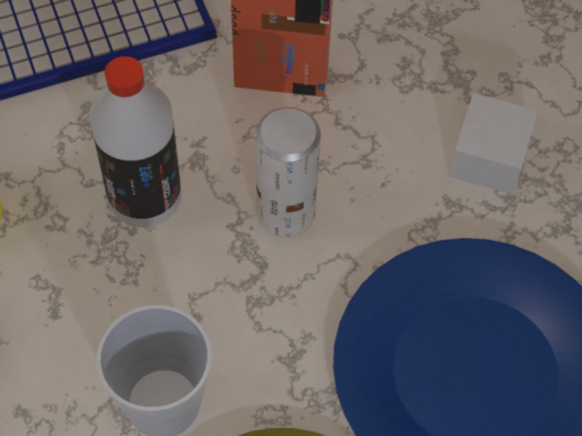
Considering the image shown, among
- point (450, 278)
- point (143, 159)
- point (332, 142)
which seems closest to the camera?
point (143, 159)

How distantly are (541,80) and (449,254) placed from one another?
0.738ft

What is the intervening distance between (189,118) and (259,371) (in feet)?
0.87

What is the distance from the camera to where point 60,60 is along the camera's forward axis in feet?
3.88

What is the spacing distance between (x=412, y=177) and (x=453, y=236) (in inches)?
2.77

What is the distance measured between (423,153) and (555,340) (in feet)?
0.71

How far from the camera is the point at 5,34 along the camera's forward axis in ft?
3.92

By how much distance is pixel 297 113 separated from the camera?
1.01 m

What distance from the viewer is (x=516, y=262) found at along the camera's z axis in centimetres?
108.5

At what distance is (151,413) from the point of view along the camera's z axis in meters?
0.93

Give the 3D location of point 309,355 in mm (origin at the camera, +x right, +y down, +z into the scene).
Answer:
(16, 117, 1053)

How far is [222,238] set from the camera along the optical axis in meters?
1.11

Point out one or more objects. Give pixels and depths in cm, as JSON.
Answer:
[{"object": "bottle", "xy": [135, 145], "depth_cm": 99.8}, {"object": "block", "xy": [493, 143], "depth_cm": 111.0}]

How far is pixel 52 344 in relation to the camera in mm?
1054

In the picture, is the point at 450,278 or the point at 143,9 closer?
the point at 450,278

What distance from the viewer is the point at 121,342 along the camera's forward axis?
0.98 meters

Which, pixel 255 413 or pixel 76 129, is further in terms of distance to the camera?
pixel 76 129

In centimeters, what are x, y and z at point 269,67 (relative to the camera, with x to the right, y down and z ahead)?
(-2.0, -14.0, 115.5)
